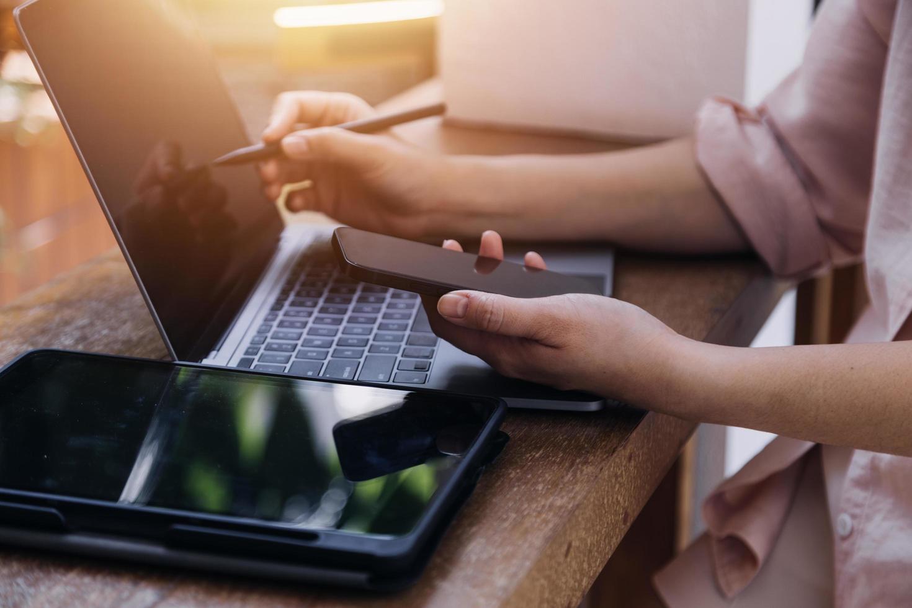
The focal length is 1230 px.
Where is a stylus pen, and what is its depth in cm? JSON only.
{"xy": [348, 126], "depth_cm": 79.5}
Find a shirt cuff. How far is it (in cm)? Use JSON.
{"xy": [760, 187], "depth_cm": 77.4}
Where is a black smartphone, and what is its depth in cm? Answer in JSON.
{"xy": [444, 269], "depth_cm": 61.5}
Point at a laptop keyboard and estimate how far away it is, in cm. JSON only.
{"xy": [341, 329], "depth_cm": 65.8}
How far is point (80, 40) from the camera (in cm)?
62.2
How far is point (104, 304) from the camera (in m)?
0.726
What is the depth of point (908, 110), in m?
0.683
